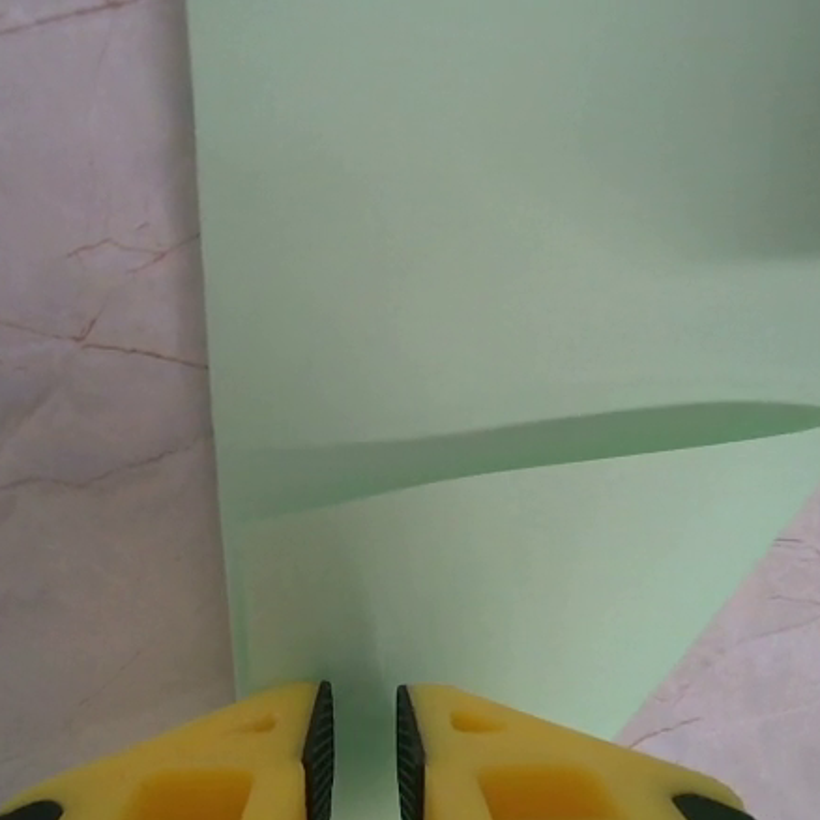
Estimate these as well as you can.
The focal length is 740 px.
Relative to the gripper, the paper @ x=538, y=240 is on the right.
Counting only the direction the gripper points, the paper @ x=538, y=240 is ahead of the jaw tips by 4.4 centimetres.
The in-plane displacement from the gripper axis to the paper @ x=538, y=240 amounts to 2.6 centimetres to the right and 5.2 centimetres up.
